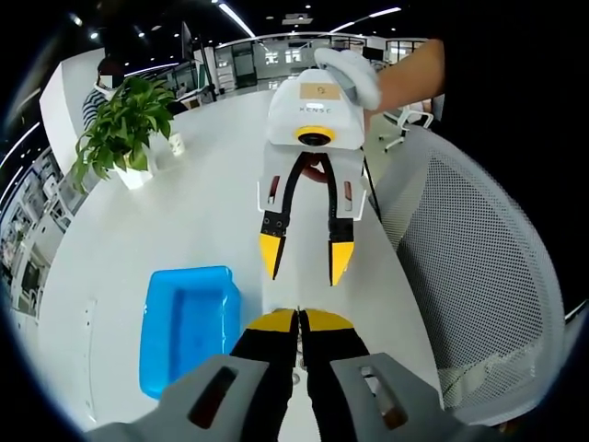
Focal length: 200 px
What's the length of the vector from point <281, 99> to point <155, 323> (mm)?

~274 millimeters

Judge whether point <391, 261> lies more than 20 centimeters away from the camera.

Yes

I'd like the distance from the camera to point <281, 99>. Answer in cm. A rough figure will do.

~11 centimeters

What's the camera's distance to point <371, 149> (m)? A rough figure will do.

~2.01 meters

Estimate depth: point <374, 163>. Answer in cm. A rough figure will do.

~180 centimeters

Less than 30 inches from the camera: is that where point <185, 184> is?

Yes

